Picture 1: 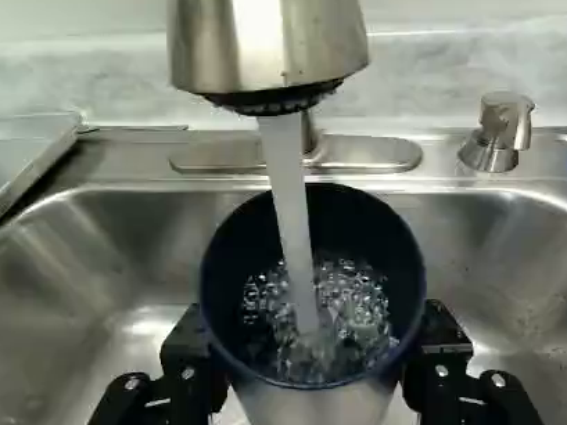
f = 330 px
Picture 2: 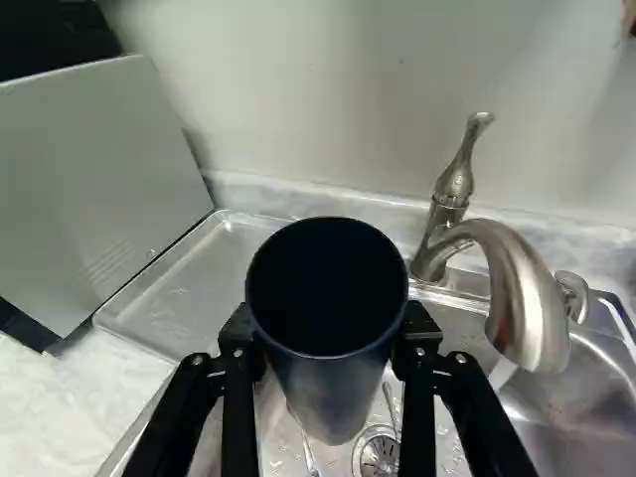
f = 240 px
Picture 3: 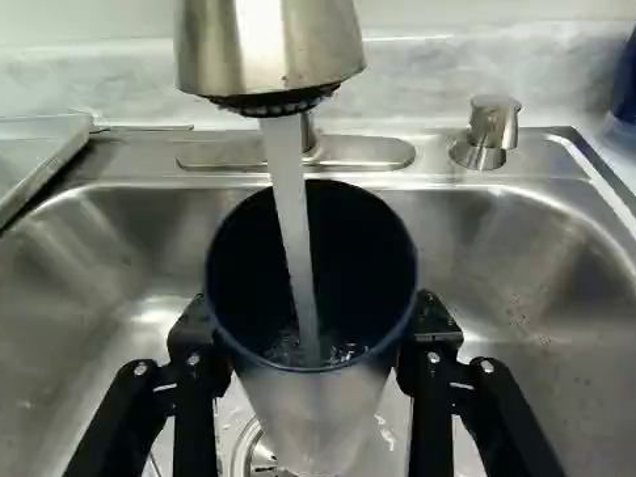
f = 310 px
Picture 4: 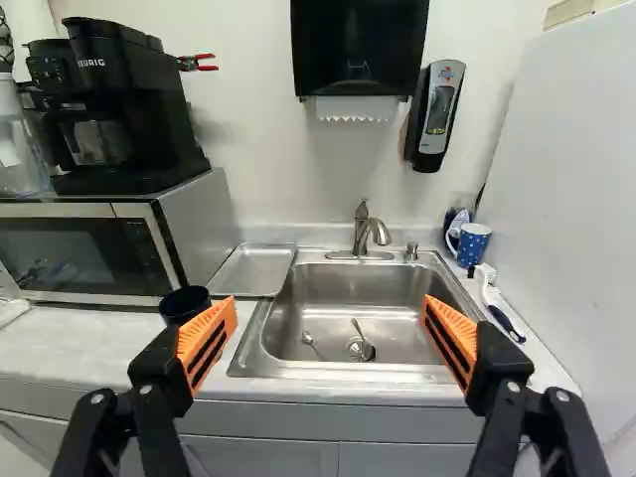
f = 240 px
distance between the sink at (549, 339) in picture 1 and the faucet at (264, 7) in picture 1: 38.9 cm
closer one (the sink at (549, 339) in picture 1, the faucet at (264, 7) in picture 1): the faucet
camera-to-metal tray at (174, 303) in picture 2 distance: 40.1 cm
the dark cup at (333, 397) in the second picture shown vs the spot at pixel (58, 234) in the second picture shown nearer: the dark cup at (333, 397) in the second picture shown
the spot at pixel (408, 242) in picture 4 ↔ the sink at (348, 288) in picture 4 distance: 28.2 cm
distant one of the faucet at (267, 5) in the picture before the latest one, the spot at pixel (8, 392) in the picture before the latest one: the spot at pixel (8, 392) in the picture before the latest one
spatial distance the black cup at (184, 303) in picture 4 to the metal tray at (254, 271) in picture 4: 32.4 cm
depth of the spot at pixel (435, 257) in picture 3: 34.8 cm
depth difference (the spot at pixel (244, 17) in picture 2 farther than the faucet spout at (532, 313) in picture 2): 18.8 cm
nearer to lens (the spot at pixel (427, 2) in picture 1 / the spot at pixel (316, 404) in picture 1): the spot at pixel (316, 404) in picture 1
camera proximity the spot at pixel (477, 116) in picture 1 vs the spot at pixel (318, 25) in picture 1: the spot at pixel (318, 25) in picture 1
